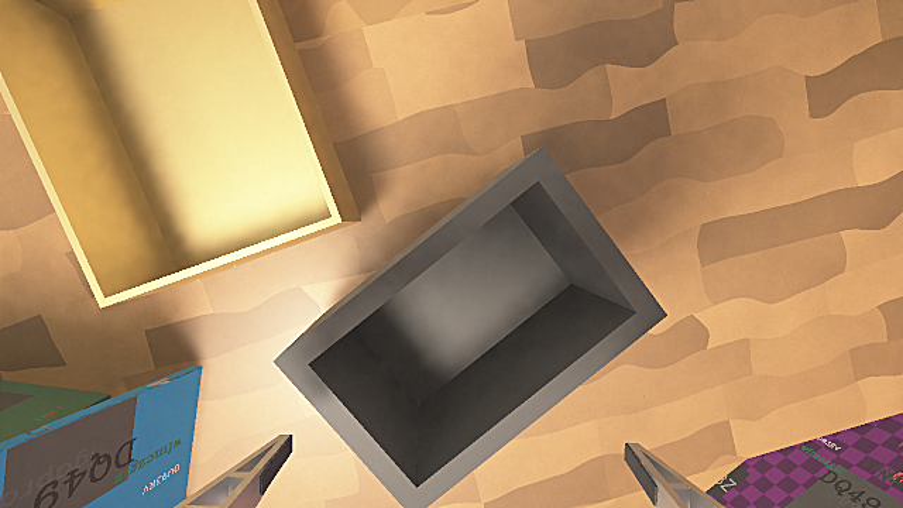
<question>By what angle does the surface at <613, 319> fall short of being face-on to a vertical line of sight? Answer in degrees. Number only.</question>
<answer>90</answer>
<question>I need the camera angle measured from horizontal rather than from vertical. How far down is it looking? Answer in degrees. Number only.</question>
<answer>84</answer>
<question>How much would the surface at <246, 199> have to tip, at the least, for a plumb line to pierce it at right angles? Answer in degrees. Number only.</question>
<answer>0</answer>
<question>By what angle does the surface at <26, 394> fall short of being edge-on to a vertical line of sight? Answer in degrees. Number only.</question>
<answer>0</answer>
